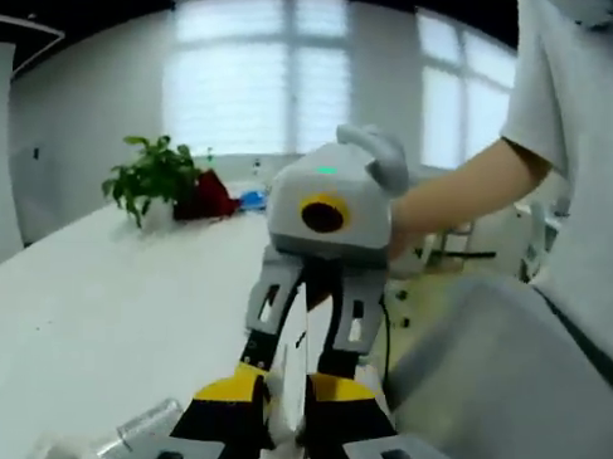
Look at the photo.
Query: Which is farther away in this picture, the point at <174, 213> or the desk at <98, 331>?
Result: point at <174, 213>
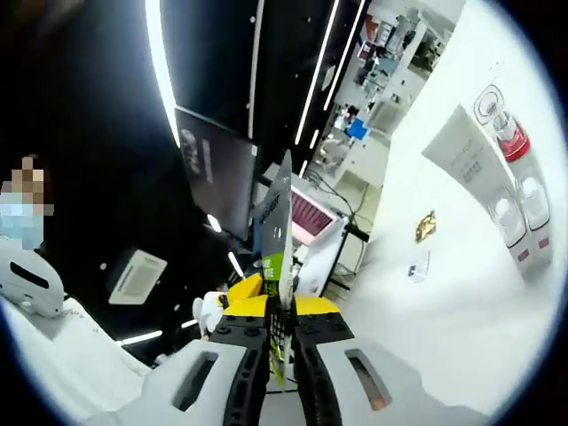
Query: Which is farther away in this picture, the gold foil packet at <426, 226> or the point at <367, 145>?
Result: point at <367, 145>
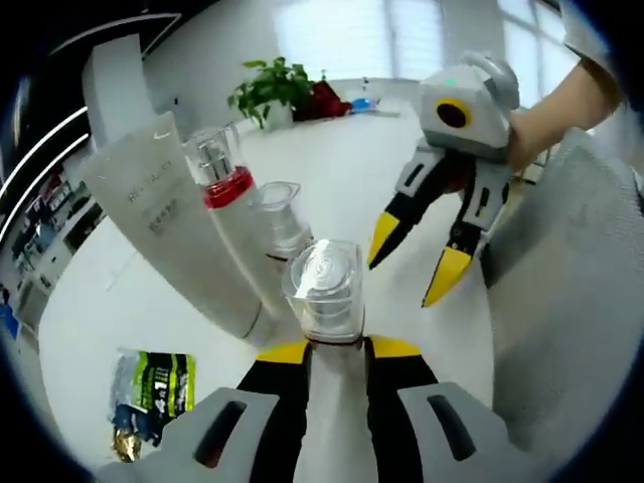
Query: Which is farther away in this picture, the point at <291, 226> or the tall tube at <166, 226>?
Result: point at <291, 226>
